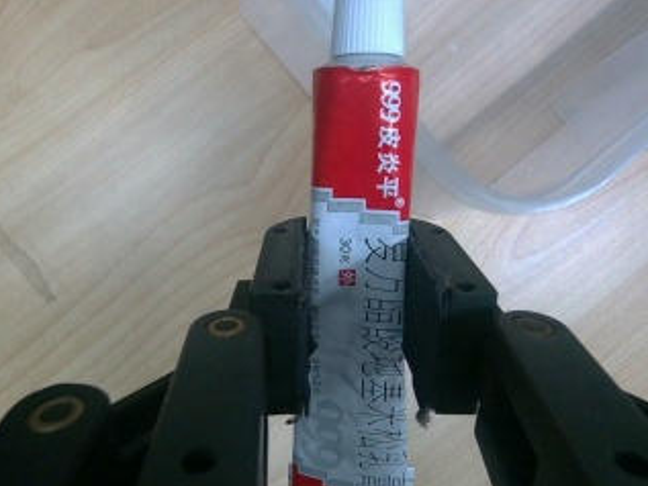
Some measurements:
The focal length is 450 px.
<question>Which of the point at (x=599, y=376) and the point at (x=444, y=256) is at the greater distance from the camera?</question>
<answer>the point at (x=444, y=256)</answer>
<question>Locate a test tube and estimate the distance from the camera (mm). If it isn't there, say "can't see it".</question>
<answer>can't see it</answer>
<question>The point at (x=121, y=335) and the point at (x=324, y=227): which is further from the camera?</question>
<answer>the point at (x=121, y=335)</answer>
